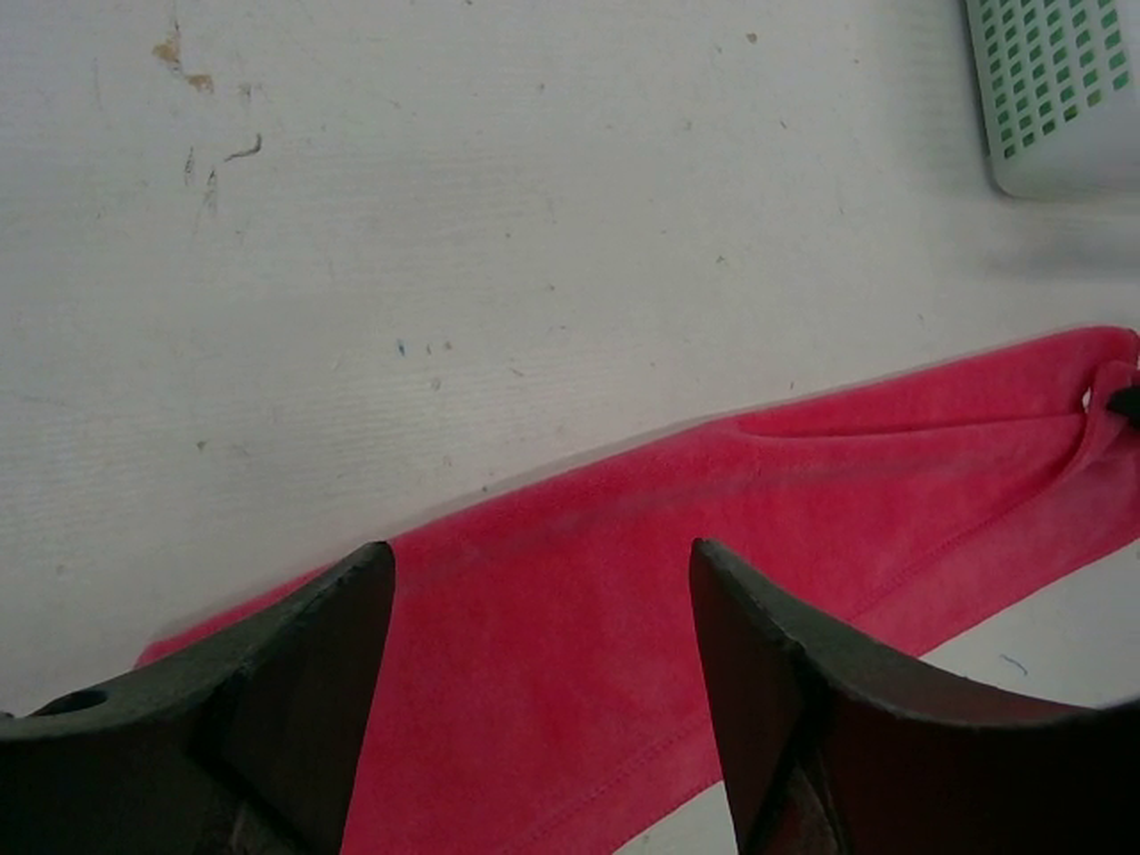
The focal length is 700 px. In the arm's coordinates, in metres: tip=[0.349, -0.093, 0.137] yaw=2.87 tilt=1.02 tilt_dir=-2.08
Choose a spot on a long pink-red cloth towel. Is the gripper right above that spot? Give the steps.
Long pink-red cloth towel: at (912, 503)
Going straight down, the gripper lands at: (437, 538)
Gap right in the picture ≈ 0.241 m
Gap up in the picture ≈ 0.016 m
Picture right, in the arm's axes = (cos(yaw), sin(yaw)) = (cos(2.87), sin(2.87)) = (-0.963, 0.268)
Picture up, in the arm's axes = (-sin(yaw), cos(yaw)) = (-0.268, -0.963)
Move = gap right × picture right + gap up × picture up = 0.241 × (-0.963, 0.268) + 0.016 × (-0.268, -0.963) = (-0.236, 0.049) m
New position = tip + move = (0.349, -0.093) + (-0.236, 0.049) = (0.113, -0.044) m
Length of the move = √((-0.236)² + 0.049²) = 0.241 m
Lined up (within 0.02 m)? 0.241 ≥ 0.02, so no
